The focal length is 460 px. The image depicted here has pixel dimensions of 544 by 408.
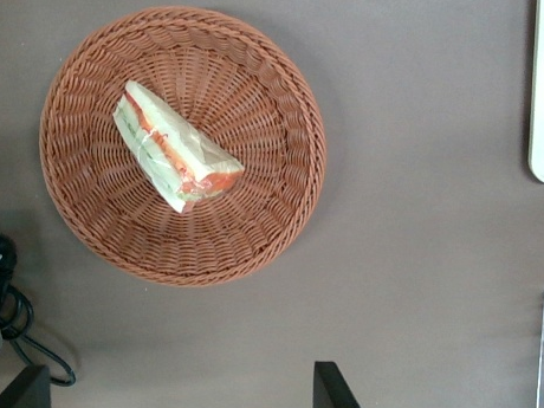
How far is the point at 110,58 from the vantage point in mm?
445

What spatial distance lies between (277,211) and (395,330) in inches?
9.43

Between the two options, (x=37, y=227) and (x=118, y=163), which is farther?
(x=37, y=227)

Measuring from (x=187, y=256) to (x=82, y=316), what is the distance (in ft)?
0.59

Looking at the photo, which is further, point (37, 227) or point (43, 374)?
point (37, 227)

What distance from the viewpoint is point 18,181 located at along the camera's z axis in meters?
0.52

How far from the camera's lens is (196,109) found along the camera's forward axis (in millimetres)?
481

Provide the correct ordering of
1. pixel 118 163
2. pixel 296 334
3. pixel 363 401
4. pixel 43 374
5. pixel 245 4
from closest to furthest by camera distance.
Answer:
pixel 43 374 < pixel 245 4 < pixel 118 163 < pixel 296 334 < pixel 363 401

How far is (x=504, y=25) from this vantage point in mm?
483

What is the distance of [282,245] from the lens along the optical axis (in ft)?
1.65

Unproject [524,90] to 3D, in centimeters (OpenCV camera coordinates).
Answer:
(27.4, -12.4, 50.8)

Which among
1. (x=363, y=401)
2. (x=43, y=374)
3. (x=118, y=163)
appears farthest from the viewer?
(x=363, y=401)

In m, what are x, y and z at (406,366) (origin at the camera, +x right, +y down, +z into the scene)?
(0.178, 0.216, 0.629)

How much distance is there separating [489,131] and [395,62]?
0.14m

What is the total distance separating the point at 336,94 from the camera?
500 mm

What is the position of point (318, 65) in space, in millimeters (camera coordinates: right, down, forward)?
(49, -148, 488)

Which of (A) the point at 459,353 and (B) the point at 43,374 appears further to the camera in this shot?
(A) the point at 459,353

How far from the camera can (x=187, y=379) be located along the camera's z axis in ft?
2.05

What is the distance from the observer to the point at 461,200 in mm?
550

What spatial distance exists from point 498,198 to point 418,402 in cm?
30.5

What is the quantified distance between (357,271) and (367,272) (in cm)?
1.2

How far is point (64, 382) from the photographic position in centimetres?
61.0

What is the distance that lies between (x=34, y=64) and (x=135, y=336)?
354mm
